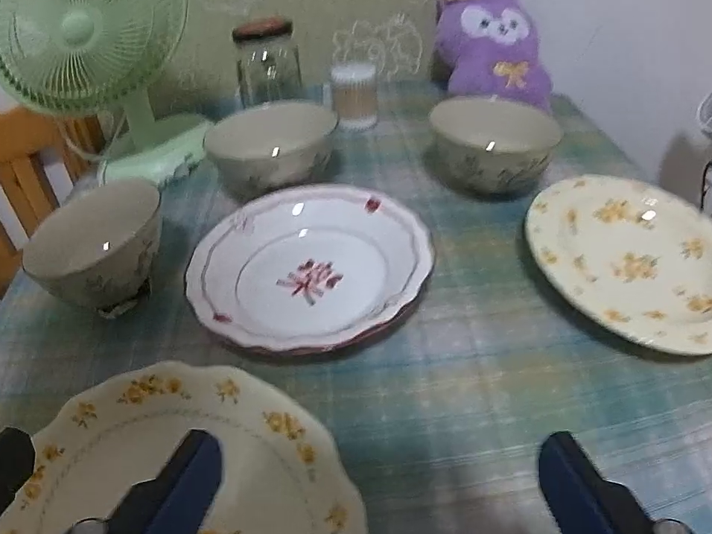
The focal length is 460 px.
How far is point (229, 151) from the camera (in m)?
0.403
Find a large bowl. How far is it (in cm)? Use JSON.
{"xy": [495, 133], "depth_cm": 42.3}
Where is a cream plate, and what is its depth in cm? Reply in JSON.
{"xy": [628, 251], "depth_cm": 34.9}
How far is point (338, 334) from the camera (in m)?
0.266
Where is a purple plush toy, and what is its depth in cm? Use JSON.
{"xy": [487, 36], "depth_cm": 47.1}
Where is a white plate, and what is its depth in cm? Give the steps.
Pixel: (309, 268)
Edges: (186, 277), (433, 259)
Span in pixels = √((433 − 186)² + (277 − 259)²) = 248 px
Physical span ≈ 17.4 cm
Distance = focal length × physical span ÷ span in pixels = 460 × 17.4 ÷ 248 = 32.3 cm
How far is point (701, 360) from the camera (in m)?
0.276
